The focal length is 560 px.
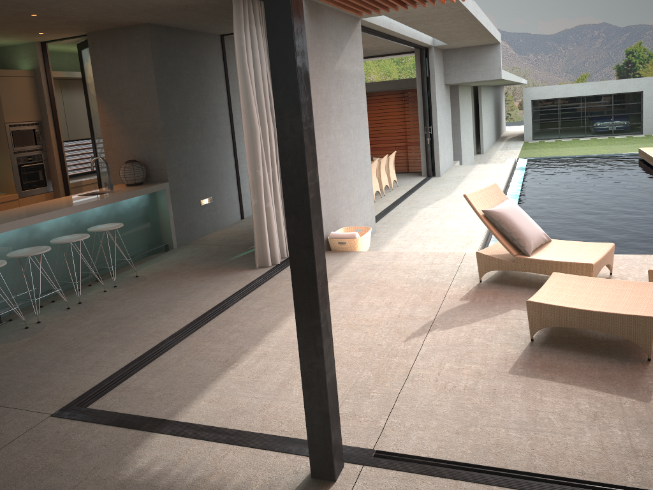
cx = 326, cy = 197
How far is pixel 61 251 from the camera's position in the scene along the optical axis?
19.8ft

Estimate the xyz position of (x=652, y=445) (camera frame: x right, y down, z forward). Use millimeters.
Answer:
(1561, 1183, 2698)

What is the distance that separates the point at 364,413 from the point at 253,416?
64cm

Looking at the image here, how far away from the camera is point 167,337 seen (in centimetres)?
449

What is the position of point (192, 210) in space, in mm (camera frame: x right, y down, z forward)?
(-1897, 178, 8003)

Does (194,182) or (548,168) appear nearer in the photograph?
(194,182)

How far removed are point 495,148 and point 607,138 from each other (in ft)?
18.7

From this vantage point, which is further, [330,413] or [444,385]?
[444,385]

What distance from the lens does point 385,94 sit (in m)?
19.2

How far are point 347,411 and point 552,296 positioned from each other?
1.72 metres

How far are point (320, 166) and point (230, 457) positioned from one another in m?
4.28

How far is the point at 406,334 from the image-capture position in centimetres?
422

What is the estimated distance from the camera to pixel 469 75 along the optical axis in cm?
1516

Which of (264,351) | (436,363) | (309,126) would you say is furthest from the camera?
(264,351)

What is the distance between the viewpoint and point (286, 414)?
3.25m

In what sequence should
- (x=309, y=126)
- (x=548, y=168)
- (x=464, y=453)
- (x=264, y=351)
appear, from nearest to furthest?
(x=309, y=126) → (x=464, y=453) → (x=264, y=351) → (x=548, y=168)

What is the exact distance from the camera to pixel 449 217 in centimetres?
957

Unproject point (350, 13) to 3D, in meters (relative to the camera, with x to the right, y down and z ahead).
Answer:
(0.33, -2.56, 7.85)

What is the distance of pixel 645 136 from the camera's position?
88.9 feet

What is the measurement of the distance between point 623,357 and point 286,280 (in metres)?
3.21

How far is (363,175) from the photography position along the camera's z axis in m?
8.35

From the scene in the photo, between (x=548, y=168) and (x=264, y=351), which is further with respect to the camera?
(x=548, y=168)

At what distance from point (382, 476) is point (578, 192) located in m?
9.51
